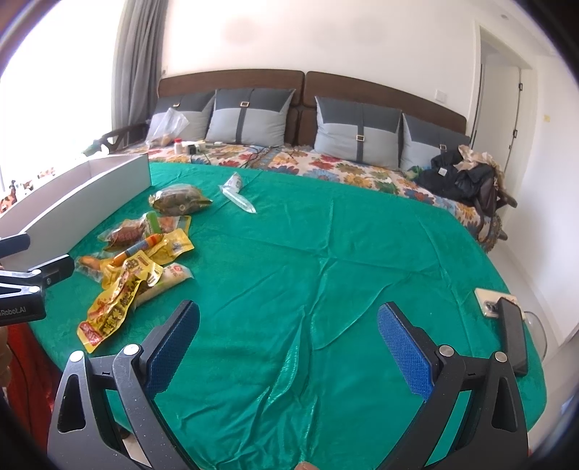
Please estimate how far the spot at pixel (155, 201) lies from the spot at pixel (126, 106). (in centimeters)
Around 177.2 centimeters.
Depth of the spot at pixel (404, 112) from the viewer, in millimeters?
Looks like 1180 millimeters.
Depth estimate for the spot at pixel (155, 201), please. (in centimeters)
Roughly 38.0 centimeters from the viewpoint.
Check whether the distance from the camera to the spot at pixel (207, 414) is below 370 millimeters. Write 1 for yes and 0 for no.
1
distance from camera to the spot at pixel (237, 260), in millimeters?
The depth is 334 millimeters.
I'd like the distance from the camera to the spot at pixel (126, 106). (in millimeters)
It's 1275 millimeters away.
